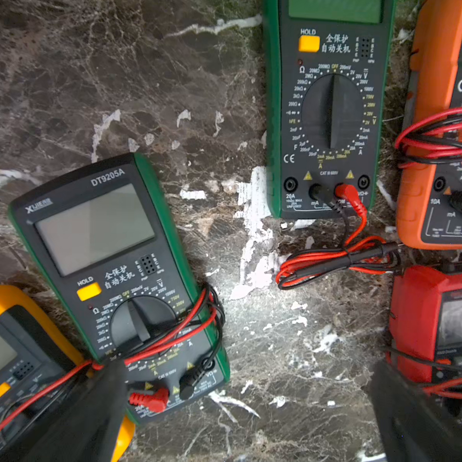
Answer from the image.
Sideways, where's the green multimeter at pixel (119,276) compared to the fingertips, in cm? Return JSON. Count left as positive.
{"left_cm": 8.3}
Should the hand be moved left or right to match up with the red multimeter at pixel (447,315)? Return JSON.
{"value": "right"}
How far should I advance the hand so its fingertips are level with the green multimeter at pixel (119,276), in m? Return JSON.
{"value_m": 0.075}
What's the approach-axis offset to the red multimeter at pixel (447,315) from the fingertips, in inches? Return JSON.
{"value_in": 3.4}
